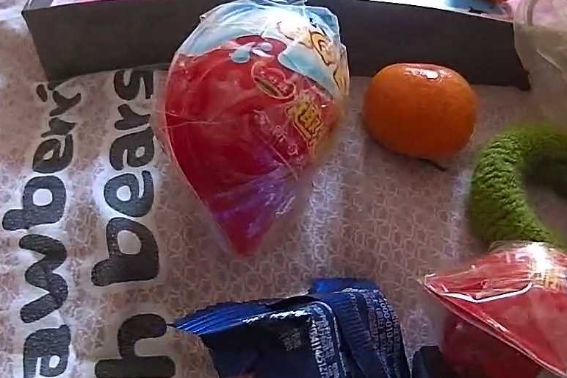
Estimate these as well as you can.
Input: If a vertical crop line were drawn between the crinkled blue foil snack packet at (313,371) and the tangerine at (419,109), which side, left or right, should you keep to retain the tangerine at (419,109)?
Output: right
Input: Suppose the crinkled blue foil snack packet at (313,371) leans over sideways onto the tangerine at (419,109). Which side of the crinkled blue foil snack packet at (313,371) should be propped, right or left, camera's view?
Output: right
